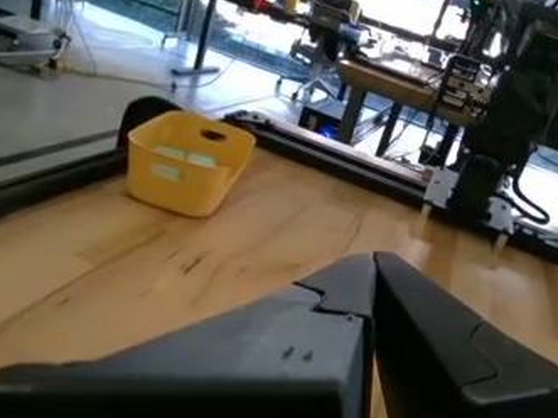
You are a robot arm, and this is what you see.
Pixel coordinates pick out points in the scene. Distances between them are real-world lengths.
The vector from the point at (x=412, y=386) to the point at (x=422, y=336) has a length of 10 mm.
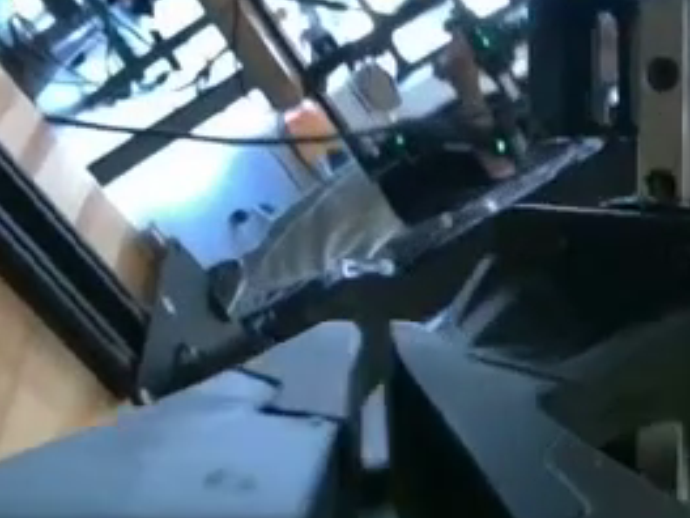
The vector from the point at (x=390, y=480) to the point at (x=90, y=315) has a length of 451 mm.
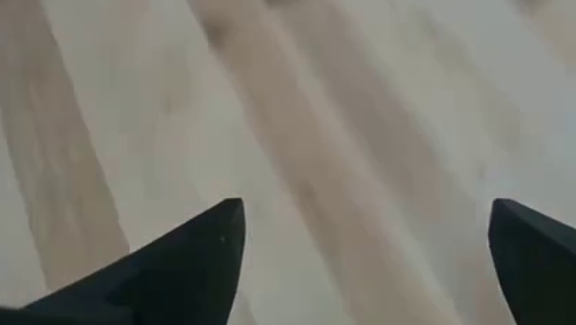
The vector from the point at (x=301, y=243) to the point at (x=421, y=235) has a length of 62 mm.
